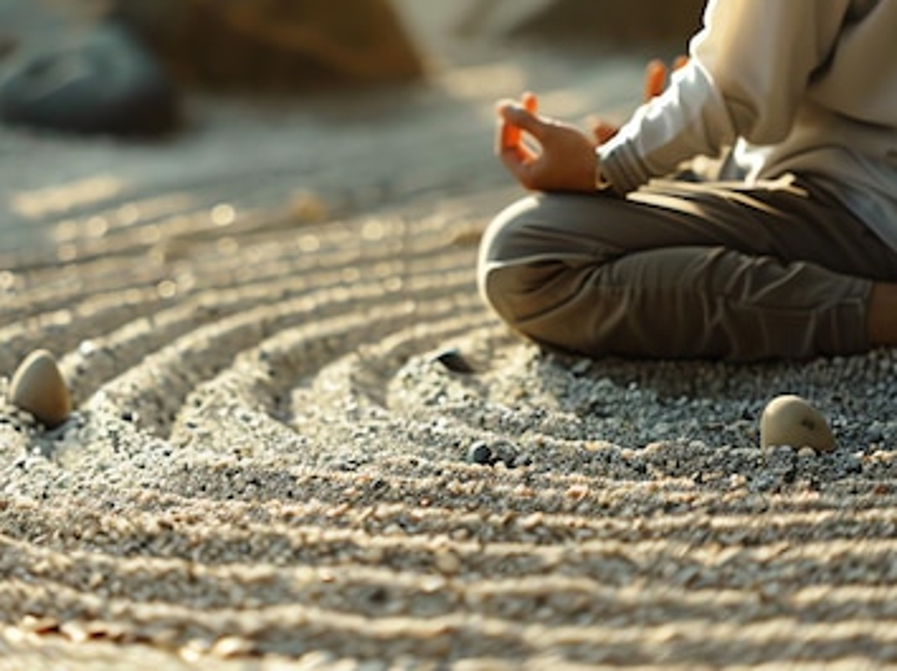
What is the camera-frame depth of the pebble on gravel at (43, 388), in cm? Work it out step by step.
Edges: (46, 350), (47, 426)
Physical span parallel to the image plane ~ 10.0 cm
Span in the image = sqrt((47 - 46)**2 + (426 - 350)**2) = 76 px
Focal length ~ 2040 px
Distance = focal length * physical span / span in the image = 2040 * 10.0 / 76 = 268.4 cm
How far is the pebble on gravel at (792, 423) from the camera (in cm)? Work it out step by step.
Edges: (758, 432), (834, 433)
Physical span parallel to the image plane ~ 8.4 cm
Span in the image = sqrt((834 - 758)**2 + (433 - 432)**2) = 76 px
Distance = focal length * physical span / span in the image = 2040 * 8.4 / 76 = 225.5 cm
